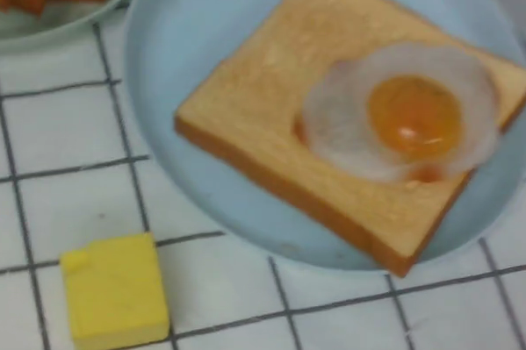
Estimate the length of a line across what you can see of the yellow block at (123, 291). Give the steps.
True size: about 3.4 cm
Endpoints: (68, 302), (162, 285)
Size in the image = sqrt((162 - 68)^2 + (302 - 285)^2) = 96 px
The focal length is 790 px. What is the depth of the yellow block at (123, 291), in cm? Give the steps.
Distance = focal length * true size / size in the image = 790 * 3.4 / 96 = 28.0 cm
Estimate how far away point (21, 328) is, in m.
0.310
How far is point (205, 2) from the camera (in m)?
0.379
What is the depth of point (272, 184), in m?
0.330
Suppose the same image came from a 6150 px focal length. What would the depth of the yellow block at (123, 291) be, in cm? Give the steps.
Distance = focal length * true size / size in the image = 6150 * 3.4 / 96 = 217.8 cm
